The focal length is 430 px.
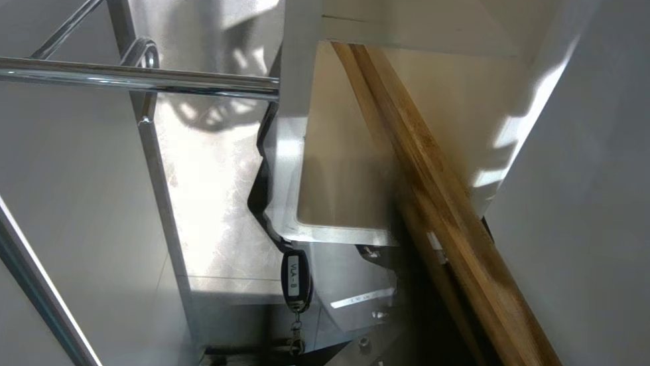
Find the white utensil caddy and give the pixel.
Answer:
(339, 167)

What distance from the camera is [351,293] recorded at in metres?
0.901

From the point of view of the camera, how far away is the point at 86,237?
580 mm

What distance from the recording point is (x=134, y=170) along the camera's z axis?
0.757 m

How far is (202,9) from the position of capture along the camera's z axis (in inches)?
28.68

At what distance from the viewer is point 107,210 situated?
646mm

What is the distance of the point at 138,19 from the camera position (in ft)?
2.431
